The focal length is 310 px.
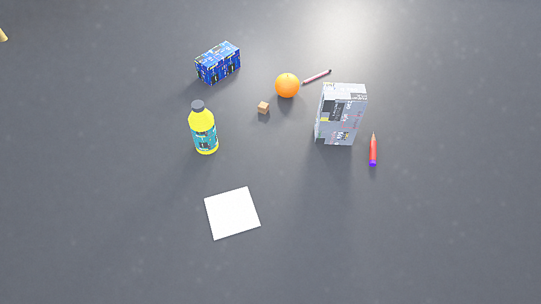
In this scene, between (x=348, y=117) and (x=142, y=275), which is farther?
(x=348, y=117)

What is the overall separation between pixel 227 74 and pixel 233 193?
17.23 inches

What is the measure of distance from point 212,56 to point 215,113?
0.187m

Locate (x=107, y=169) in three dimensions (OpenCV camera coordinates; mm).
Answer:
(-416, 44, 796)

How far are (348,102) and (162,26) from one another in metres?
0.823

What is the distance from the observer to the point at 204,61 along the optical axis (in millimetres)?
944

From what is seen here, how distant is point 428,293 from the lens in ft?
2.079

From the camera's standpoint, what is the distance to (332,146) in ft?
2.804

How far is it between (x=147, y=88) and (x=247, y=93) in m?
0.315

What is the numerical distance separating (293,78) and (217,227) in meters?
0.480

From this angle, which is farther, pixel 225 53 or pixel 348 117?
pixel 225 53

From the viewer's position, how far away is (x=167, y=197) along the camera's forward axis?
0.751 m

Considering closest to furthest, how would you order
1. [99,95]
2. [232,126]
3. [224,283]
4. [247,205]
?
[224,283], [247,205], [232,126], [99,95]

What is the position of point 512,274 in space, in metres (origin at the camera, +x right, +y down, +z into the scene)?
(0.512, 0.258, 0.660)

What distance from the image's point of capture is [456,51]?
44.26 inches

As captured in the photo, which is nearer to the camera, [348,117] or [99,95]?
[348,117]

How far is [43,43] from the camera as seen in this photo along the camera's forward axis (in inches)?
43.48

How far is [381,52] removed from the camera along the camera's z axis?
111.1 centimetres

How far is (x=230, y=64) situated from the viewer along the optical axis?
1000mm

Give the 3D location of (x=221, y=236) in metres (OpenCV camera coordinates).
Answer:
(-0.108, 0.187, 0.694)

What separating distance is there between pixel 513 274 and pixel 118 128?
3.343 feet

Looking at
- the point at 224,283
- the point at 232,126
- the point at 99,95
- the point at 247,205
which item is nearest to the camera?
the point at 224,283

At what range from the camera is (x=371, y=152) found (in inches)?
32.42
